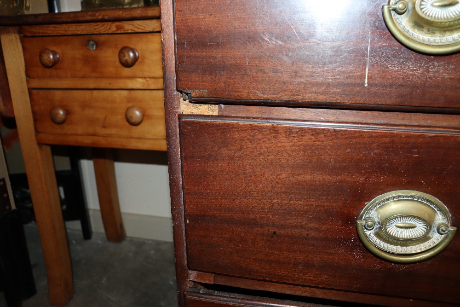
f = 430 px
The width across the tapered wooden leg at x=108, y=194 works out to 0.05 m.
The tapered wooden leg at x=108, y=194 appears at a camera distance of 1.23 m.
